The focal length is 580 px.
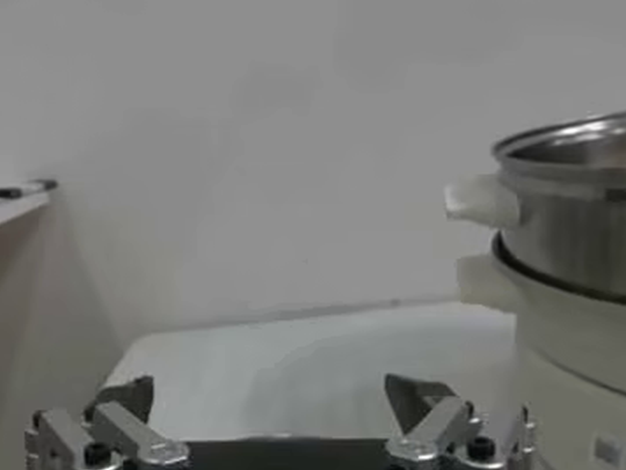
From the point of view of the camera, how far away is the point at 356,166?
0.717 m

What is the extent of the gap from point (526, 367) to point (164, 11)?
1.790 feet

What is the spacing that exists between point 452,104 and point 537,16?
0.410ft

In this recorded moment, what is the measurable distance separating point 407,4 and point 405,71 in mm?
72

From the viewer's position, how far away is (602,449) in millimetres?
352

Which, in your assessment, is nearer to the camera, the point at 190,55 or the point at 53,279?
the point at 190,55

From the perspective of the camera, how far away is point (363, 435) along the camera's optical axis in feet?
1.577

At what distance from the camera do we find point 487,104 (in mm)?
702

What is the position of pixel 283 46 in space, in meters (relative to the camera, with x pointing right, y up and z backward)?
(-0.037, 0.219, -0.687)

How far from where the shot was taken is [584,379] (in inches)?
14.16

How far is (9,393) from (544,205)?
2.480ft

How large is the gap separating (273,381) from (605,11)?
1.756ft

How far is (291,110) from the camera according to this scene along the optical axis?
0.702 meters

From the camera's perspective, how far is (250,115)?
70.4cm

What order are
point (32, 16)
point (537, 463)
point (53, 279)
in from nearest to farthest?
point (537, 463) → point (32, 16) → point (53, 279)

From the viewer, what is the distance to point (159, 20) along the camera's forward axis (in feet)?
2.228

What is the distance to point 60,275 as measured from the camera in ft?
2.455

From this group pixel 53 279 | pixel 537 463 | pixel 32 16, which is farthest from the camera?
pixel 53 279

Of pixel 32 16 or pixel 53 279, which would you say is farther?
pixel 53 279

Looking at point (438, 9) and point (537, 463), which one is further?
point (438, 9)

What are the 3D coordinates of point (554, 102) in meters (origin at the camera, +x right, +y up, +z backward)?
(0.269, 0.148, -0.701)

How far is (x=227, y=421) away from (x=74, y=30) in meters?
0.496

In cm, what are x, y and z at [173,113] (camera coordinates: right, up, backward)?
(-17.4, 14.9, -70.3)
